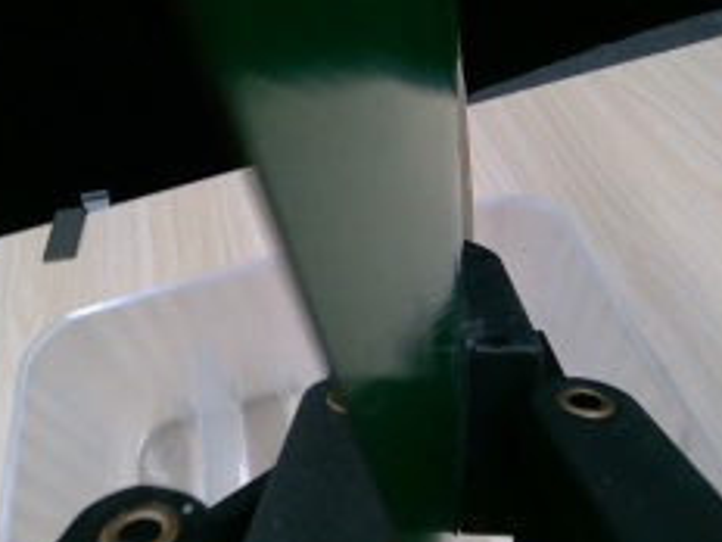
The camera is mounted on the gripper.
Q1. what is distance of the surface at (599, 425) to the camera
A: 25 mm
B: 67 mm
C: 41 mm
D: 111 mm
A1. B: 67 mm

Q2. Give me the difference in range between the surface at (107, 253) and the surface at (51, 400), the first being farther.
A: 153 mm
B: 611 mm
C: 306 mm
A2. A: 153 mm

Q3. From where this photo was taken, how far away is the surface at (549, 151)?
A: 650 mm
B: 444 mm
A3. B: 444 mm

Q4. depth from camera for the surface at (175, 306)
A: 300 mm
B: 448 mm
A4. A: 300 mm

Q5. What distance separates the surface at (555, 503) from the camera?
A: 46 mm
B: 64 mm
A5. B: 64 mm

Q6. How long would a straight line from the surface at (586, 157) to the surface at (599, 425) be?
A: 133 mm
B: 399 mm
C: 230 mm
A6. B: 399 mm

